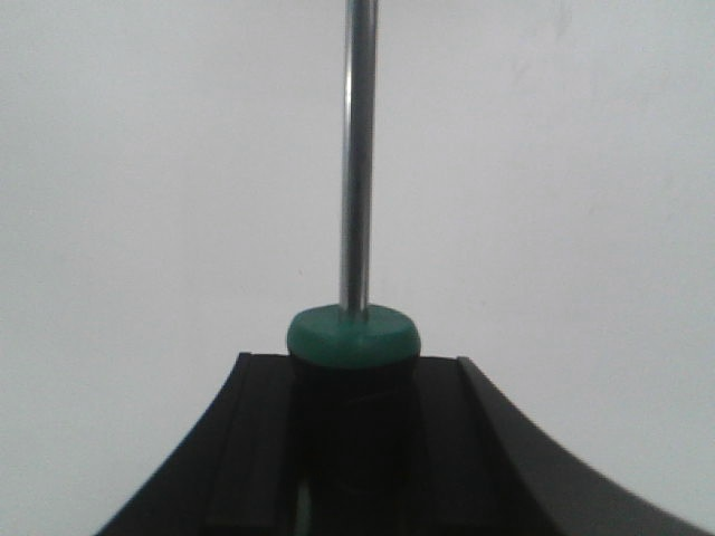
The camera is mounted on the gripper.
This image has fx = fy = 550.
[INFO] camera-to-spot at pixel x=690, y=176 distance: 9.9 inches
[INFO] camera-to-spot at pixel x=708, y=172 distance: 9.9 inches
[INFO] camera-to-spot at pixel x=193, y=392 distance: 9.8 inches
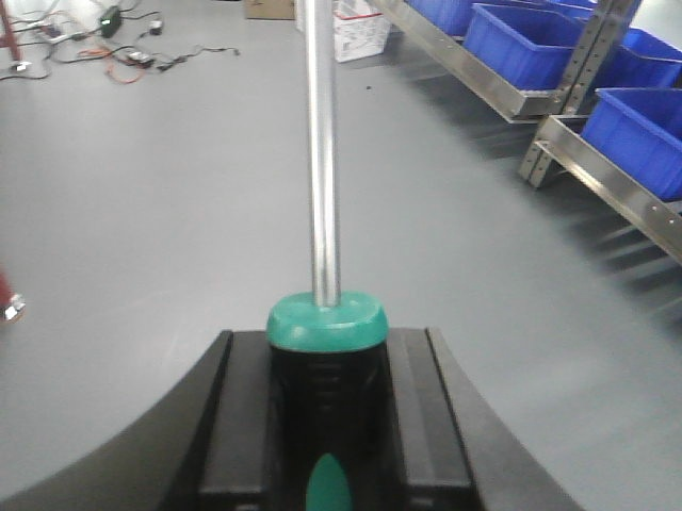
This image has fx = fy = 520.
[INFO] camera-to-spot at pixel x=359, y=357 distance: 4.1 inches
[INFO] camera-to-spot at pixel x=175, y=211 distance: 69.1 inches
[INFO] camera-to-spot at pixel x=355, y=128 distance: 88.0 inches
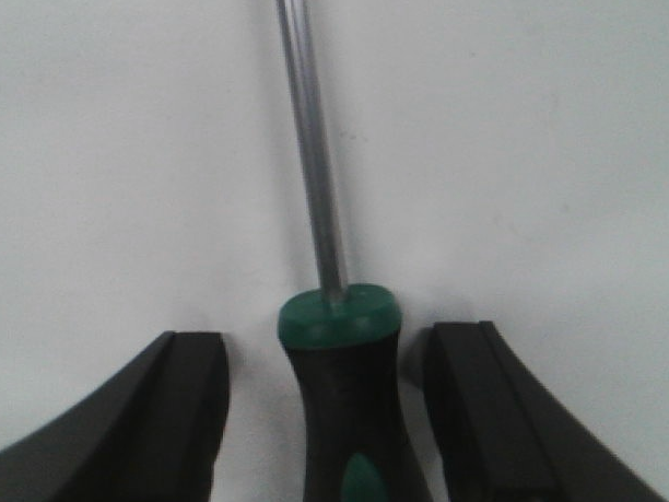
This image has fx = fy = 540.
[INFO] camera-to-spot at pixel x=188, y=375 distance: 3.8 inches
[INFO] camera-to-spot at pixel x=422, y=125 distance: 4.7 inches
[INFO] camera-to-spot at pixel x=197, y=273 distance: 5.0 inches
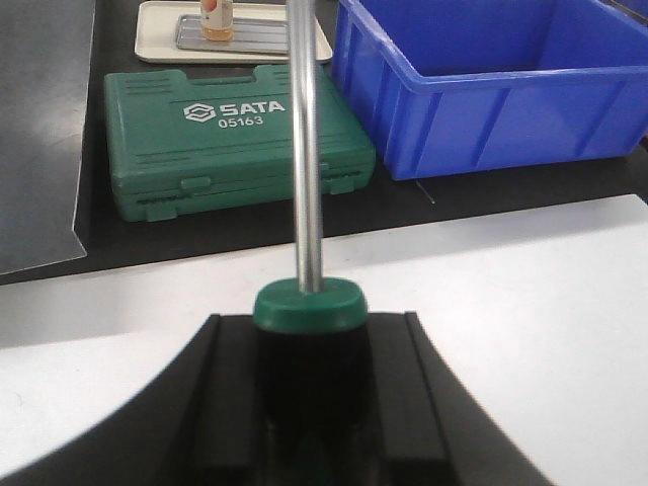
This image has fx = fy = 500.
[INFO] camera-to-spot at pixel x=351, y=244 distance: 27.3 inches
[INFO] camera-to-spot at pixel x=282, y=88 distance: 29.7 inches
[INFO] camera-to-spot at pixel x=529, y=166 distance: 31.8 inches
